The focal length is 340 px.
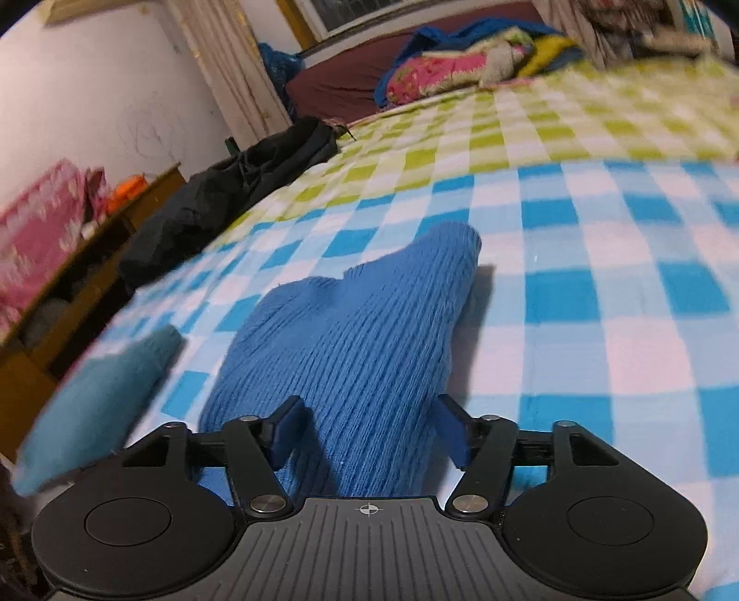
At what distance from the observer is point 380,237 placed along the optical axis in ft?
1.219

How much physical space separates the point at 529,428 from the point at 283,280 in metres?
0.306

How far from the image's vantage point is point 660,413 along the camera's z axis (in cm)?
12.7

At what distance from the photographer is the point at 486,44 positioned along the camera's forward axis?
3.659 feet

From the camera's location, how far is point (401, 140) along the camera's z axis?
25.25 inches

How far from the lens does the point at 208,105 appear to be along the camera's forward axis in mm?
1865

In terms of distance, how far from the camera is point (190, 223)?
0.651 metres

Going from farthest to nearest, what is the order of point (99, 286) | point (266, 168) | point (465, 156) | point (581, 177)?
point (99, 286) → point (266, 168) → point (465, 156) → point (581, 177)

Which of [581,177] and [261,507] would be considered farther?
[581,177]

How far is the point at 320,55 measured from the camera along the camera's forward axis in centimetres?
170.1

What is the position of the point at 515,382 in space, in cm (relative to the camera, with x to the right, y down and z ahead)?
(8.4, 3.6, 18.6)

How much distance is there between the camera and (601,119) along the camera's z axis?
15.33 inches

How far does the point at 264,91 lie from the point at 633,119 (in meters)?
2.095

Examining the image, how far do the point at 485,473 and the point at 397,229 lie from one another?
0.333 m

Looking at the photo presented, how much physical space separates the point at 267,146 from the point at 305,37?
5.492 ft

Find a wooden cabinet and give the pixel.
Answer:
(56,296)

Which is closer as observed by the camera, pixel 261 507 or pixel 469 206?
pixel 261 507

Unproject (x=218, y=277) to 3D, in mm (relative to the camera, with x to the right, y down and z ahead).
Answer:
(-237, -65, 497)
